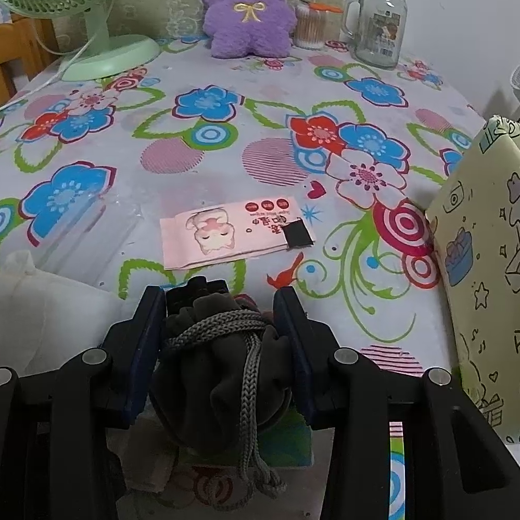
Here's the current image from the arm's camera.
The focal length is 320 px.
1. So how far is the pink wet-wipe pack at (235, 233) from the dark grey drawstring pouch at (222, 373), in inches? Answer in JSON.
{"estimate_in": 4.2}
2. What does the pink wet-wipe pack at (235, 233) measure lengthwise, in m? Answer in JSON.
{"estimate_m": 0.090}
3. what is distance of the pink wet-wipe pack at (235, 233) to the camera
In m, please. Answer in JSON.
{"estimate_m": 0.192}
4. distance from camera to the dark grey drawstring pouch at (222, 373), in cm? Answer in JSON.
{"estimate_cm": 9.2}
